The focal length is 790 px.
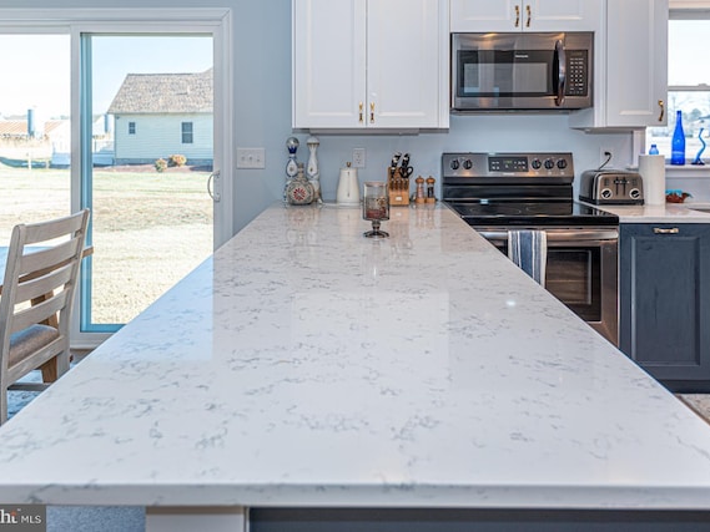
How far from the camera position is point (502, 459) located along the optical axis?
0.70 meters

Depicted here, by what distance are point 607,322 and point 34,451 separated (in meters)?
3.15

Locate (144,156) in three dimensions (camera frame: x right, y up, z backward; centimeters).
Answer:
(-114, 59, -429)

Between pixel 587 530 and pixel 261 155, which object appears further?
pixel 261 155

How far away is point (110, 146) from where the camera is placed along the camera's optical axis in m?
4.27

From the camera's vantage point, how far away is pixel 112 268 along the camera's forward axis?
171 inches

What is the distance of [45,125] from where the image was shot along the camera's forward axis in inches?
169

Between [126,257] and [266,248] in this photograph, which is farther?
[126,257]

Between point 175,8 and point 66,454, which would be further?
point 175,8

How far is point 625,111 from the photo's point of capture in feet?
12.3

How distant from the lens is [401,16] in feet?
12.3

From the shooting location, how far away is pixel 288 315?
1313 mm

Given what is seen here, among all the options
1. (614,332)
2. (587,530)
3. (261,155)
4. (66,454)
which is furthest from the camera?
(261,155)

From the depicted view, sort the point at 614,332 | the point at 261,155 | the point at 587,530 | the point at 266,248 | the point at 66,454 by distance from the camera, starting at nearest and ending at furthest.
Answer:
the point at 66,454
the point at 587,530
the point at 266,248
the point at 614,332
the point at 261,155

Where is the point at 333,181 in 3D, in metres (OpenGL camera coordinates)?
(-0.11, 0.45, -4.20)

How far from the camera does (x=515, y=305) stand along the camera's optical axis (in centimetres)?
137

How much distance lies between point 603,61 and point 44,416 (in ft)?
11.4

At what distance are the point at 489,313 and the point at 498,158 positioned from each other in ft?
9.52

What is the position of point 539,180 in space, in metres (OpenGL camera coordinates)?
(0.95, 0.44, -4.10)

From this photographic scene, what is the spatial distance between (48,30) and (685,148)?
342 cm

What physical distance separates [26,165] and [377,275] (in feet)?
10.5

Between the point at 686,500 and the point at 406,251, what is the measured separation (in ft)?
4.95

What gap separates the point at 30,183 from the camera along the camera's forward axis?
14.1ft
